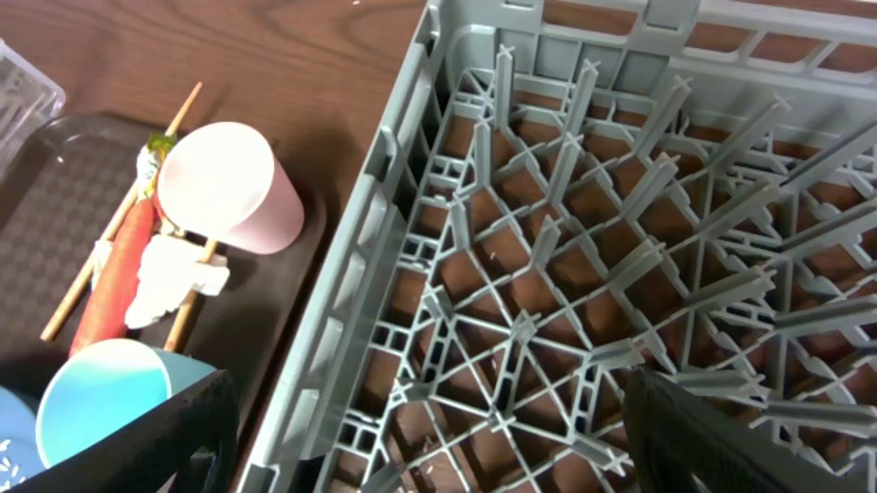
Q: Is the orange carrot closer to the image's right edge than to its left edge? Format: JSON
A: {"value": "no"}
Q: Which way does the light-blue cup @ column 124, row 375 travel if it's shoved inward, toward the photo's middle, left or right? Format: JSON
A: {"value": "right"}
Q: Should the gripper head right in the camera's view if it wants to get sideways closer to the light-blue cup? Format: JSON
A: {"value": "no"}
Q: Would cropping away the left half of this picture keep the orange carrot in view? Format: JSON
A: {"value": "no"}
